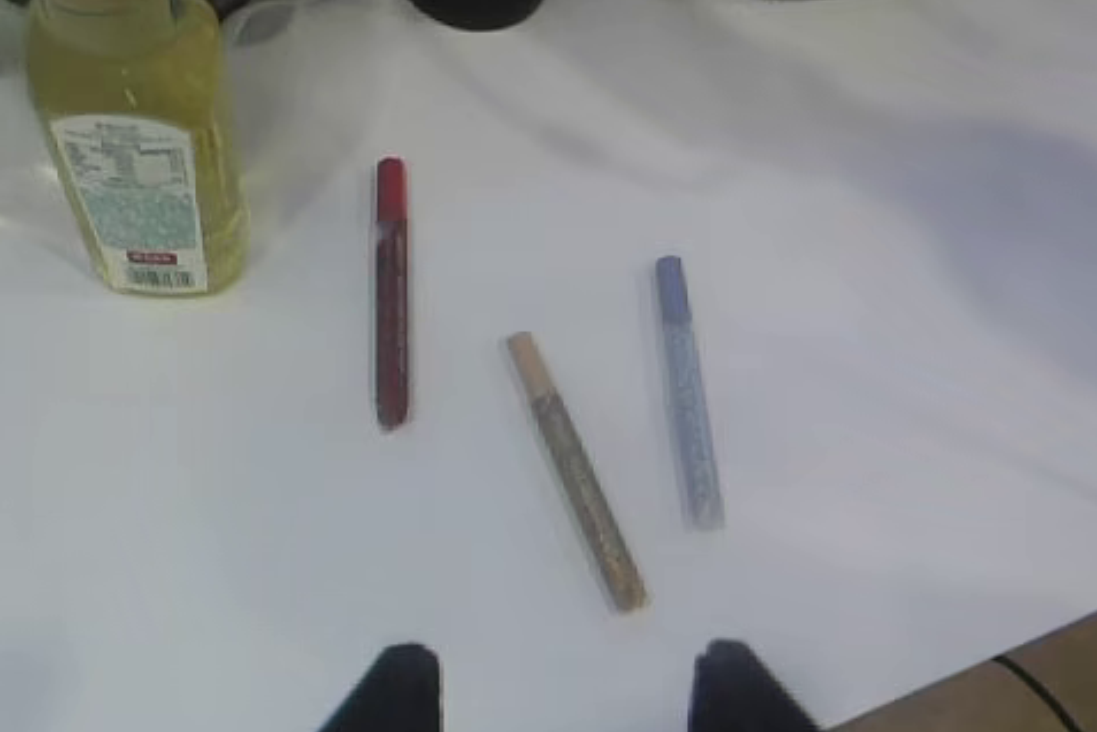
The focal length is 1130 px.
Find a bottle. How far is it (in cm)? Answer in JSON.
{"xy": [134, 116], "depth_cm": 36.9}
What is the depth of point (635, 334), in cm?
51.8
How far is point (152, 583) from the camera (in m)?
0.44
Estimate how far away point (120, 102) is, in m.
0.36
